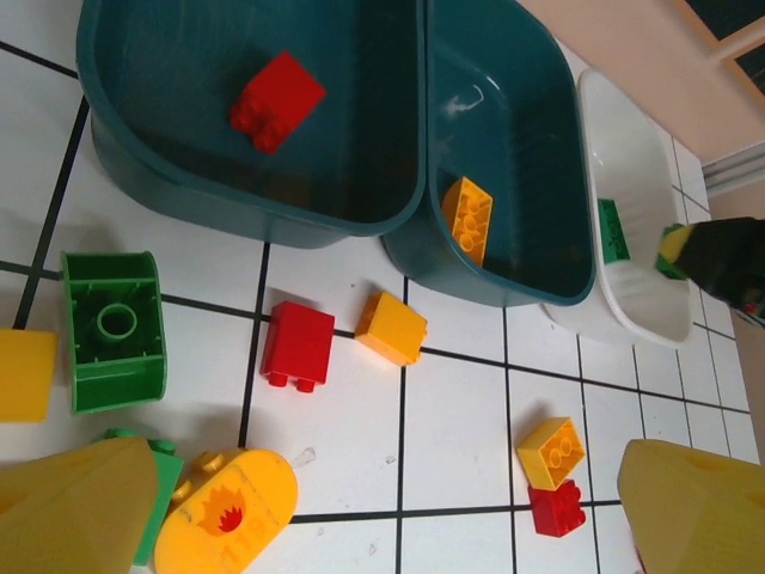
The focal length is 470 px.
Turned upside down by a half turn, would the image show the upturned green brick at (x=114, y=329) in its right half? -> yes
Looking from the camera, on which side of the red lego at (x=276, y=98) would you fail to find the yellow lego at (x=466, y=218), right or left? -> left
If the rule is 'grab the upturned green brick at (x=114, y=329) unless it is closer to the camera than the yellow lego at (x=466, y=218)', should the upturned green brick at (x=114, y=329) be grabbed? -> no
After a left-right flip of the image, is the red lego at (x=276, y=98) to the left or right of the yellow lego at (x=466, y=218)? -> right
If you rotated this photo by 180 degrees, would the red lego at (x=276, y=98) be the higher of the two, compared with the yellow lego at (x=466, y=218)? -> no
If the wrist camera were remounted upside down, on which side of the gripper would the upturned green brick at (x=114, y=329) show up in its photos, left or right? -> right
